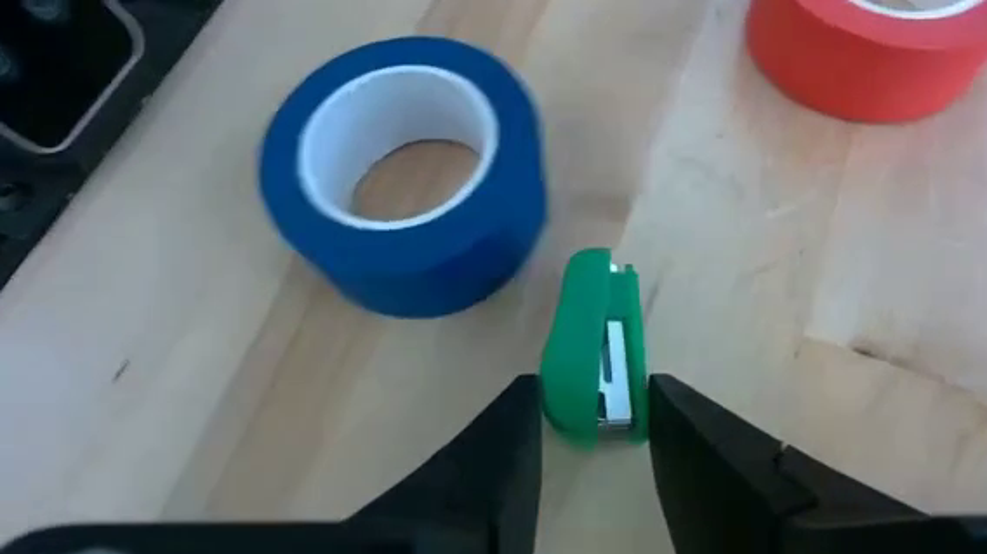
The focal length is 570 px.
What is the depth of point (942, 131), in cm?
14.0
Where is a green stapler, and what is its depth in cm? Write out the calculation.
Pixel: (593, 344)
Edges: (582, 251), (599, 441)
Size in pixels = sqrt((599 - 582)^2 + (441 - 251)^2) = 191 px
True size: about 3.9 cm
Depth = focal length * true size / size in pixels = 570 * 3.9 / 191 = 11.6 cm
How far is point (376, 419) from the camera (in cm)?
12.0
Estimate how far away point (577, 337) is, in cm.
10.9
